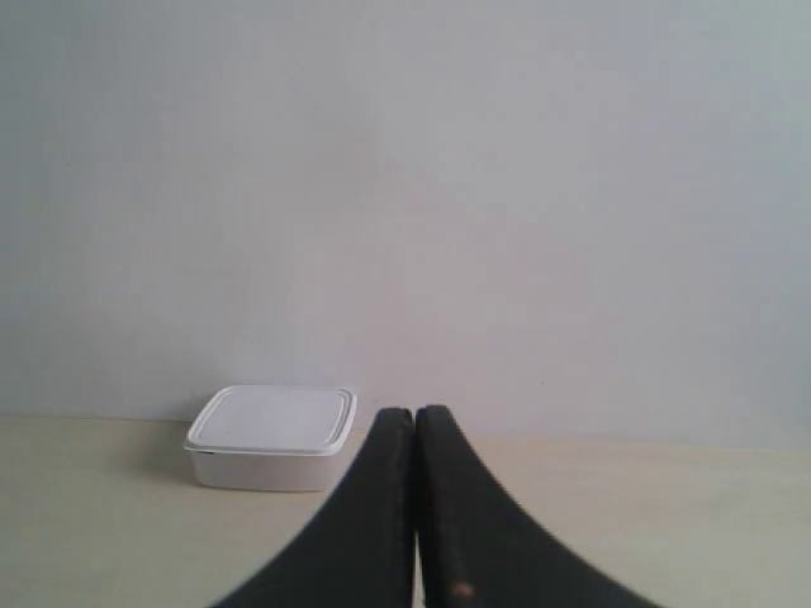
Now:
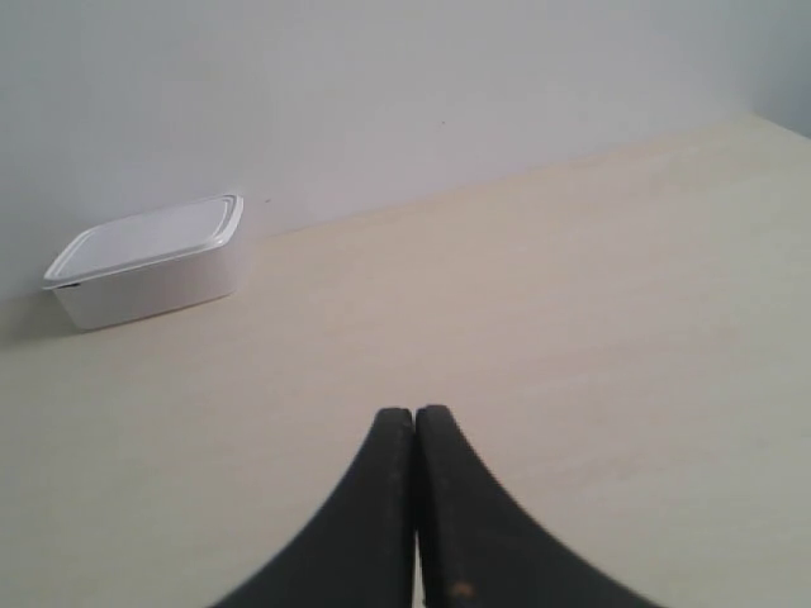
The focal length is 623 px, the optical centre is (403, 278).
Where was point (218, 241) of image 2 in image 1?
[330, 450]
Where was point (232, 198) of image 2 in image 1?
[348, 395]
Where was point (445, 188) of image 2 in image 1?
[528, 434]
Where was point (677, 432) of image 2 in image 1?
out of view
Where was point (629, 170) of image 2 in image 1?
[696, 479]
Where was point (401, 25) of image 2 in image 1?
[524, 308]
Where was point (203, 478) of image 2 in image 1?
out of view
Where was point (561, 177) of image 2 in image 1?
[634, 464]
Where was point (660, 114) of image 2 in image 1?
[736, 429]
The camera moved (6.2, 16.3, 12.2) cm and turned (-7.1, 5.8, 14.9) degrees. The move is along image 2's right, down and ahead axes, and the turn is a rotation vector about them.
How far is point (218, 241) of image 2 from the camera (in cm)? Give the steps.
Same point in image 1: (330, 450)
Lens distortion: small
Corrected for the turn = (330, 450) rotated by (7.1, -5.8, -14.9) degrees = (305, 393)
Disparity in y = 393 - 241 = 152 px
Pixels from centre = 393 - 278 = 115 px
Depth = (focal length * move down - pixels from centre * move ahead) / disparity = (623 * 16.3 - 115 * 12.2) / 152 = (10154.9 - 1403) / 152 = 8751.9 / 152 = 57.6 cm
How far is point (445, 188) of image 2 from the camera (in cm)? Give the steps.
Same point in image 1: (528, 434)
Lens distortion: small
Corrected for the turn = (528, 434) rotated by (7.1, -5.8, -14.9) degrees = (487, 325)
Disparity in y = 325 - 188 = 137 px
Pixels from centre = 325 - 278 = 47 px
Depth = (focal length * move down - pixels from centre * move ahead) / disparity = (623 * 16.3 - 47 * 12.2) / 137 = (10154.9 - 573.4) / 137 = 9581.5 / 137 = 69.9 cm
